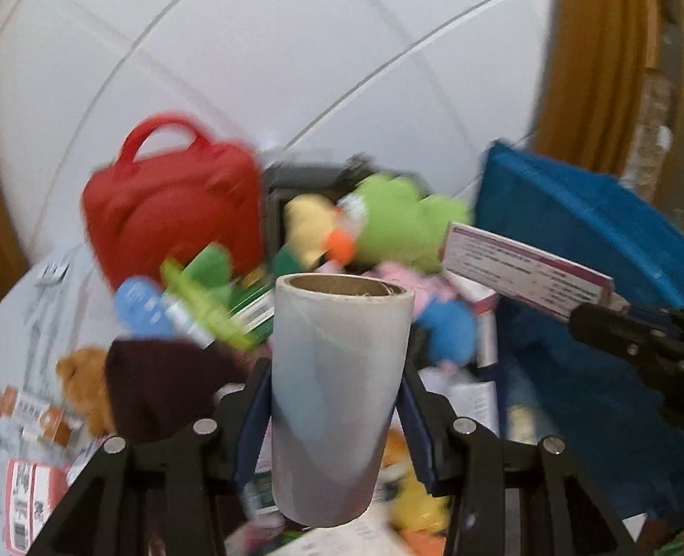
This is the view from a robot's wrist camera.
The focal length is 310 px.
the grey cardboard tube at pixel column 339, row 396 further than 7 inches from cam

No

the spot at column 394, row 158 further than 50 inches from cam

No

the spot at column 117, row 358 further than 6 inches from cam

Yes

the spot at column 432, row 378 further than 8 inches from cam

Yes

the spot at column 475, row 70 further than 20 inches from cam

Yes

